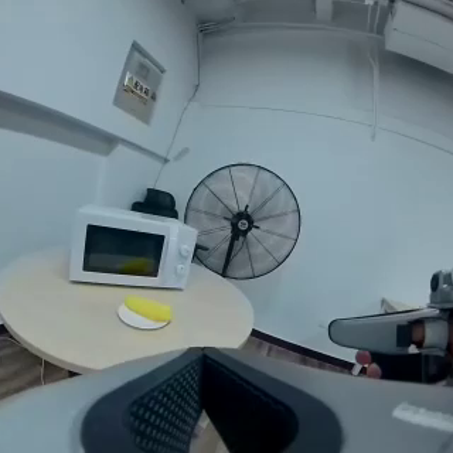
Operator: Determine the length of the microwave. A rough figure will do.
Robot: ~17 inches
